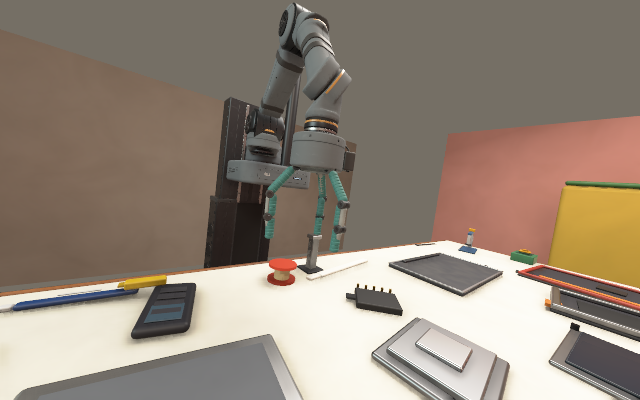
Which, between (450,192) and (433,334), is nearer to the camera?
(433,334)

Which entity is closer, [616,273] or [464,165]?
[616,273]

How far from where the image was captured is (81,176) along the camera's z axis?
5.729 feet

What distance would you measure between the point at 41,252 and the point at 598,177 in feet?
13.37

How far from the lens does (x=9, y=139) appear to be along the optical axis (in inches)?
59.71

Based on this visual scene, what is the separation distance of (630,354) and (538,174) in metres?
2.00

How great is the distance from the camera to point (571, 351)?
37.4 cm

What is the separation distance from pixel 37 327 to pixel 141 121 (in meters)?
2.16

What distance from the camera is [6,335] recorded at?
10.98 inches

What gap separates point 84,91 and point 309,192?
2268 mm

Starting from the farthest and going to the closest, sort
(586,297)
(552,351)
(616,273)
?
(616,273), (586,297), (552,351)

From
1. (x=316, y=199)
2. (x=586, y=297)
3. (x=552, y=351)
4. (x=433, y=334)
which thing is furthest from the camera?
(x=316, y=199)

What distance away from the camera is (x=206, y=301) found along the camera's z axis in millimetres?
407

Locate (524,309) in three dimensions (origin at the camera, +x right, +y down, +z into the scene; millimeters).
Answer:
(490, 262, 543)

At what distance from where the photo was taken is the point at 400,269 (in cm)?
69.8

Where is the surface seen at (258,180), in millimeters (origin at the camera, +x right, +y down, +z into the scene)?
(-215, -68, 795)

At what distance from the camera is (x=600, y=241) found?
4.424ft

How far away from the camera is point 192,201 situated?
224.2cm

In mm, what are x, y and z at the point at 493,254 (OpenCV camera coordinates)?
(874, 275, 1143)

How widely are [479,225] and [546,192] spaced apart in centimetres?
54.5

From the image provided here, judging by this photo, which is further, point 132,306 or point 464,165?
point 464,165

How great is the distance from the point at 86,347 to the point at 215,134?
2319mm

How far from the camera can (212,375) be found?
243mm
